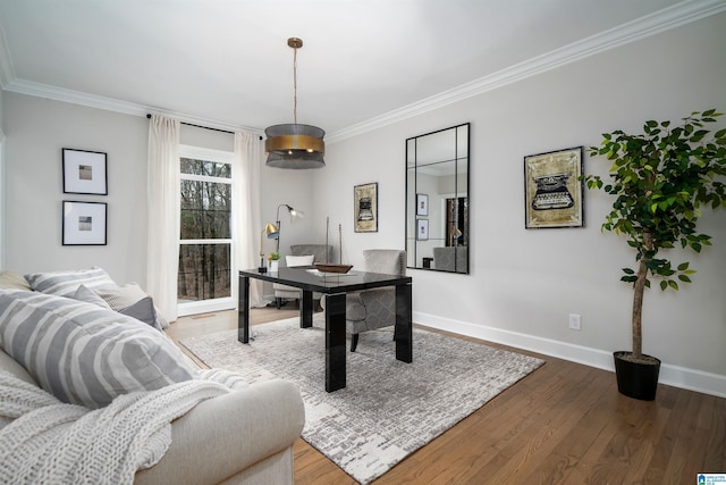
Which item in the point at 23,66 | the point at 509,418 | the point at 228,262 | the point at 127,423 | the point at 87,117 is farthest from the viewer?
the point at 228,262

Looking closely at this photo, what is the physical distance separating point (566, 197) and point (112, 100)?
15.8 ft

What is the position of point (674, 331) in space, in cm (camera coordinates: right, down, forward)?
(223, 63, 254)

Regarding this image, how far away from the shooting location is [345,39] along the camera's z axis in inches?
110

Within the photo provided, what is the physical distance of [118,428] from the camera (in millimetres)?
766

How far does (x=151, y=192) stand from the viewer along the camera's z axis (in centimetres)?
425

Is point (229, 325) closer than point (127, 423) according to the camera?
No

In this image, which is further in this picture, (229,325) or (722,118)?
(229,325)

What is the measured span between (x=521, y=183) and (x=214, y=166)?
3.94 m

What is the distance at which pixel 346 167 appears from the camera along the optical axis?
526cm

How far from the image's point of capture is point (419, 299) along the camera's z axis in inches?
168

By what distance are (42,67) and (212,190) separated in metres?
2.08

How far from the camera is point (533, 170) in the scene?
10.6 ft

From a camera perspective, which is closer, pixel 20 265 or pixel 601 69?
pixel 601 69

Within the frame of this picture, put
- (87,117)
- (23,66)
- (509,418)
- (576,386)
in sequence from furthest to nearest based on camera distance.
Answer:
(87,117)
(23,66)
(576,386)
(509,418)

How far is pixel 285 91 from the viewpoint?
12.5 ft

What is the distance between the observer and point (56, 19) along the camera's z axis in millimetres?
2553

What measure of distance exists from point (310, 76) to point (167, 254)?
274 centimetres

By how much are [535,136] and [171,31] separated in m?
3.13

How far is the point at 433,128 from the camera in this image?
4070 millimetres

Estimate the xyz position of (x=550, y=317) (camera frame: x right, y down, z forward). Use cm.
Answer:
(166, 66, 314)

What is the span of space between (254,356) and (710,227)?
3.53 m

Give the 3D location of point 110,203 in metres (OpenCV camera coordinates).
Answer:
(-2.90, -0.44, 4.07)
